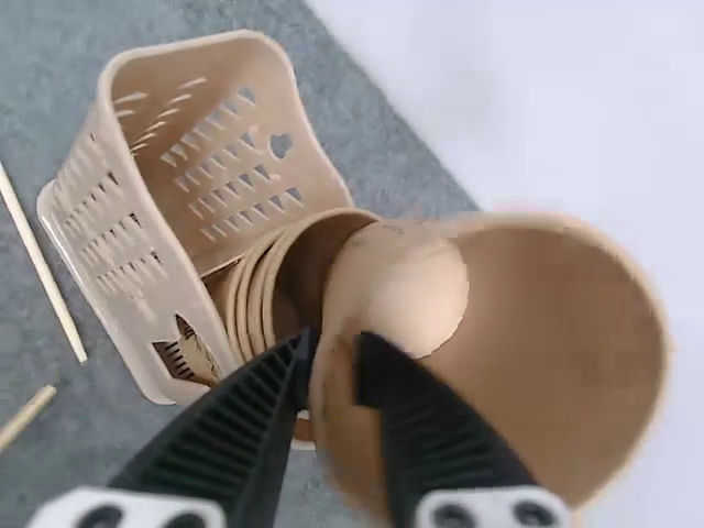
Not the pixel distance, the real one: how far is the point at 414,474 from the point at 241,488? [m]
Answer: 0.03 m.
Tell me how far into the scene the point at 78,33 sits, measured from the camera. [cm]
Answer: 32 cm.
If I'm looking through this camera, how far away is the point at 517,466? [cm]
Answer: 9 cm.
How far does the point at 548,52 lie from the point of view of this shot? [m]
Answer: 0.36 m.
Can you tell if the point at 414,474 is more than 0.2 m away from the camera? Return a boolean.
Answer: False
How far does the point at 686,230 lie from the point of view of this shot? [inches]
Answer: 17 in.
